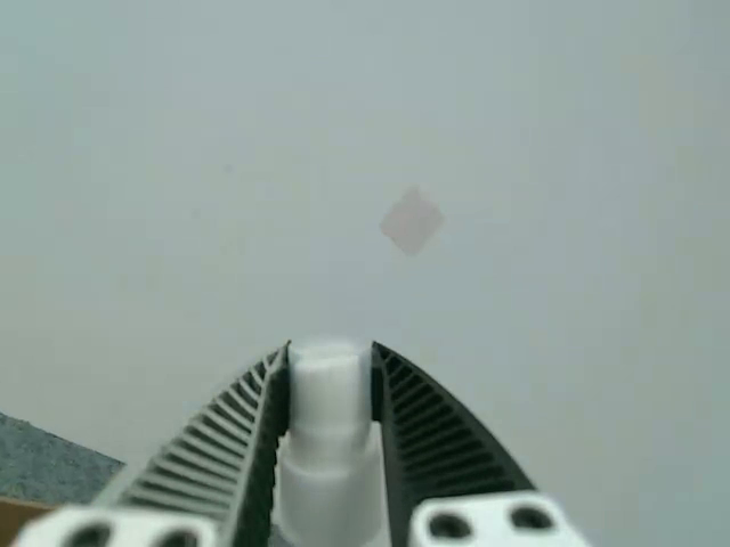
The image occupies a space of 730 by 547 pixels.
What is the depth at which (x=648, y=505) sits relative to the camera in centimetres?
74.2

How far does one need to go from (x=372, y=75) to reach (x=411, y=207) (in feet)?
0.453

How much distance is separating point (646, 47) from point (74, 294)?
640 mm

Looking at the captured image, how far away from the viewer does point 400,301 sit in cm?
58.4

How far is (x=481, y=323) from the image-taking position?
2.030 feet

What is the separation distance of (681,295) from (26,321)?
2.416 feet

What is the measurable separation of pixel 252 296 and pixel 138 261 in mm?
112

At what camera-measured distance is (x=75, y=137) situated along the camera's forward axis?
43.5 centimetres

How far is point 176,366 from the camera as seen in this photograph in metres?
0.507

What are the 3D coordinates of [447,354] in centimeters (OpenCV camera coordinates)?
(10.1, 9.2, 61.9)

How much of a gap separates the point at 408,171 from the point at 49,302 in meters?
0.361

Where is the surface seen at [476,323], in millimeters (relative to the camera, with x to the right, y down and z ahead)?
(135, 54, 617)

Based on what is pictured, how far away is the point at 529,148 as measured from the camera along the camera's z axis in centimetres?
56.5

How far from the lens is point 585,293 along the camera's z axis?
2.087ft

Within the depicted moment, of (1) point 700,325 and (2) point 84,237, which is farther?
(1) point 700,325

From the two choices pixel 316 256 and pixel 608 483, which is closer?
pixel 316 256

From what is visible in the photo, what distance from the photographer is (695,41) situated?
1.896ft

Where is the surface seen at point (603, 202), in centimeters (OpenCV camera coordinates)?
(28.2, -8.9, 60.5)

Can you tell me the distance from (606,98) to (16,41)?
57.4 cm

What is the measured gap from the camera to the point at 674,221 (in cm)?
63.1
